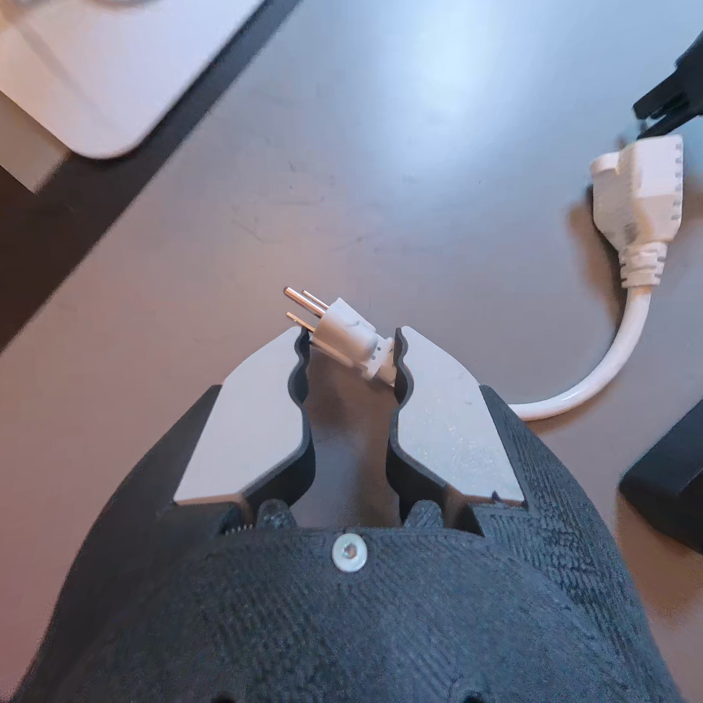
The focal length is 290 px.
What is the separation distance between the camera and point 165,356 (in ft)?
0.524

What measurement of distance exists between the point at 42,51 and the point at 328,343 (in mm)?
233

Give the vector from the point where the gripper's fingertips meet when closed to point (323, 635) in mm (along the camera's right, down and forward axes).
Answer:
(-4, 49, -103)

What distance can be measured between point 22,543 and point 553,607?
24.1 centimetres

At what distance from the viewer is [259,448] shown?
0.072 meters

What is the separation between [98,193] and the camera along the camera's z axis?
16.5 centimetres

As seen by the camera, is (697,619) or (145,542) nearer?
(145,542)

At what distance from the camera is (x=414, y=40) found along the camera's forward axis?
164 millimetres

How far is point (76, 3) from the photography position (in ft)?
0.543

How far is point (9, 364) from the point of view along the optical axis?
0.529 feet

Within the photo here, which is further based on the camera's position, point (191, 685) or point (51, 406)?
point (51, 406)

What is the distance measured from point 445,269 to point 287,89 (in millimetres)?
134

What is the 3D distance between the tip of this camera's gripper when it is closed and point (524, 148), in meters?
0.139

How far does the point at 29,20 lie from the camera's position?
166mm

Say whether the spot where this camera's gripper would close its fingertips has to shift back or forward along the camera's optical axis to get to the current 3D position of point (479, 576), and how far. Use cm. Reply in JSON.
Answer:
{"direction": "back", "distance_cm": 9.7}

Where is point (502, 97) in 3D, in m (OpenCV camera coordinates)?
(0.083, -0.139, 0.162)

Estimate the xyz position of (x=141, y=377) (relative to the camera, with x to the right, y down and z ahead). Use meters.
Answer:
(-0.113, 0.014, 0.159)

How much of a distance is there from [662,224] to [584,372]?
74 mm

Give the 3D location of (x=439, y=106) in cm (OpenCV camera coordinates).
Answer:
(4.8, -13.5, 16.2)

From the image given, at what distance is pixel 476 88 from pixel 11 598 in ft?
1.209

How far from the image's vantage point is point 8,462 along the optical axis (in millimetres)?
158

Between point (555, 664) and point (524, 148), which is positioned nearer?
point (555, 664)

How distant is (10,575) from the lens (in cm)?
15.5

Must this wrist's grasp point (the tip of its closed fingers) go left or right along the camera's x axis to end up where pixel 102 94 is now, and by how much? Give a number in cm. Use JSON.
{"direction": "left", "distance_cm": 13.8}

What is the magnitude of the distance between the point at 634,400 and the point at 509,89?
0.179 m
